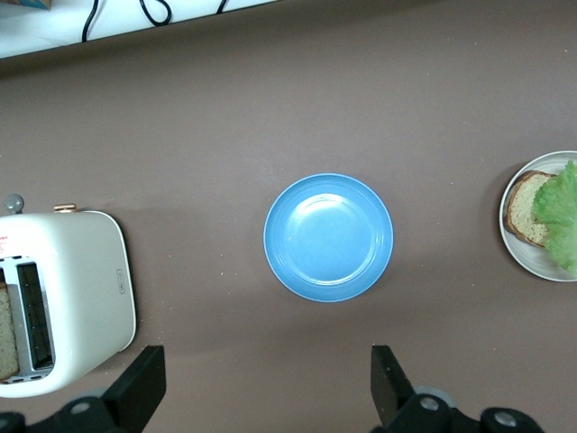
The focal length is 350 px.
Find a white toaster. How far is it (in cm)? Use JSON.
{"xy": [63, 257], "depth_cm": 42.2}
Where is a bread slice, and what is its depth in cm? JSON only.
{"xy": [519, 221], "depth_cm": 52.9}
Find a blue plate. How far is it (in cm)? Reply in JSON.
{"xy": [329, 225], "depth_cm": 55.3}
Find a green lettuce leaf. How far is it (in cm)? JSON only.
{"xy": [555, 198], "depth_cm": 50.6}
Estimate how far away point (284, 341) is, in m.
0.567
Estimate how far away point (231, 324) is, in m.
0.570
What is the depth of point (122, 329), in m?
0.520
